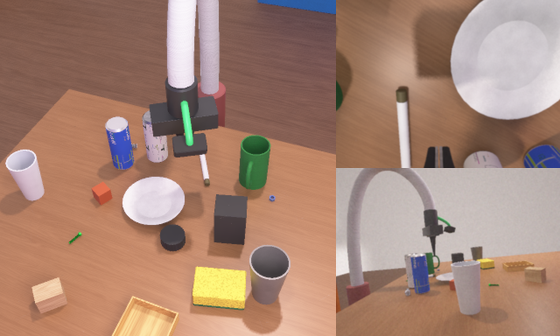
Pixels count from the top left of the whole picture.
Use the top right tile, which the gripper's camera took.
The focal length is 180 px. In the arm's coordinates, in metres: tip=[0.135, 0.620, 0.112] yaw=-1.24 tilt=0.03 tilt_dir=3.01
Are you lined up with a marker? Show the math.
Marker: pixel (403, 130)
Where the gripper would land: (438, 93)
Gap right in the image ≈ -0.045 m
Gap up in the image ≈ -0.045 m
Image right, in the arm's axes = (cos(yaw), sin(yaw)) = (cos(-1.24), sin(-1.24)) = (0.325, -0.946)
Image up, in the arm's axes = (-sin(yaw), cos(yaw)) = (0.946, 0.325)
Move = gap right × image right + gap up × image up = -0.045 × (0.325, -0.946) + (-0.045) × (0.946, 0.325) = (-0.057, 0.028) m
Target = tip + move = (0.135, 0.620) + (-0.057, 0.028) = (0.078, 0.648) m
Length of the move = √((-0.057)² + 0.028²) = 0.064 m
Lined up (within 0.02 m)? 0.064 ≥ 0.02, so no
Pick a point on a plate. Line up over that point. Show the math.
Plate: pixel (519, 51)
Where the gripper would land: (438, 93)
Gap right in the image ≈ 0.093 m
Gap up in the image ≈ 0.052 m
Image right, in the arm's axes = (cos(yaw), sin(yaw)) = (cos(-1.24), sin(-1.24)) = (0.325, -0.946)
Image up, in the arm's axes = (-sin(yaw), cos(yaw)) = (0.946, 0.325)
Move = gap right × image right + gap up × image up = 0.093 × (0.325, -0.946) + 0.052 × (0.946, 0.325) = (0.079, -0.071) m
Target = tip + move = (0.135, 0.620) + (0.079, -0.071) = (0.214, 0.549) m
Length of the move = √(0.079² + (-0.071)²) = 0.106 m
Lined up before the move (within 0.02 m)? 0.106 ≥ 0.02, so no
